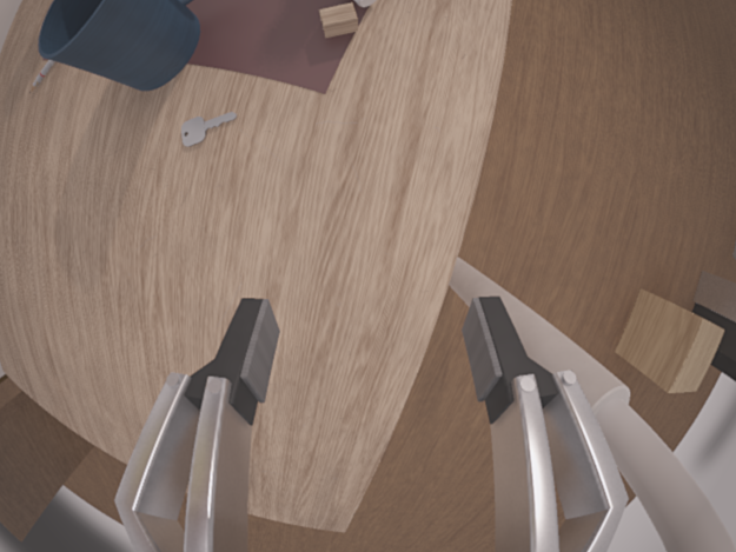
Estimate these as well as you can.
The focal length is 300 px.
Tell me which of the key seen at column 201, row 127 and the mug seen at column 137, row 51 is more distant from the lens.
key
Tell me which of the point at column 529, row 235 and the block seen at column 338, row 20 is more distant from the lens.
point at column 529, row 235
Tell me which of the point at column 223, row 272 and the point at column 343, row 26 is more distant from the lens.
point at column 223, row 272
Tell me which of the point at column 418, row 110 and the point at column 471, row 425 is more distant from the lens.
point at column 471, row 425
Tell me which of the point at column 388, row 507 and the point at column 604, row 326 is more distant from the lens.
point at column 388, row 507
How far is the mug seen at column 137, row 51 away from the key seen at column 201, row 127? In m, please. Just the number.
0.085
